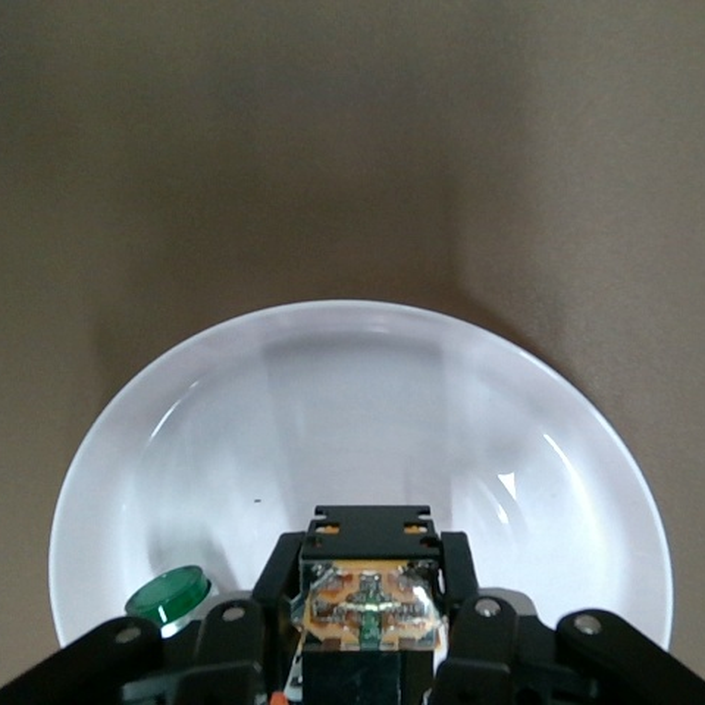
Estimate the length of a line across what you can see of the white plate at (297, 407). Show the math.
True size ≈ 16.4 cm
Opposite edges: (69, 472), (641, 473)
Apparent size = √((641 - 69)² + (473 - 472)²) = 572 px
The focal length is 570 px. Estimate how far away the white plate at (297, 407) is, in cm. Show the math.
Distance = focal length · true size / apparent size = 570 · 16.4 / 572 = 16.3 cm
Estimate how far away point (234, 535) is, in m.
0.18
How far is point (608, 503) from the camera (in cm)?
16.6
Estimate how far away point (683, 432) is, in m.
0.17
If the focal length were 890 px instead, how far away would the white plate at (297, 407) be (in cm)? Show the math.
Distance = focal length · true size / apparent size = 890 · 16.4 / 572 = 25.5 cm
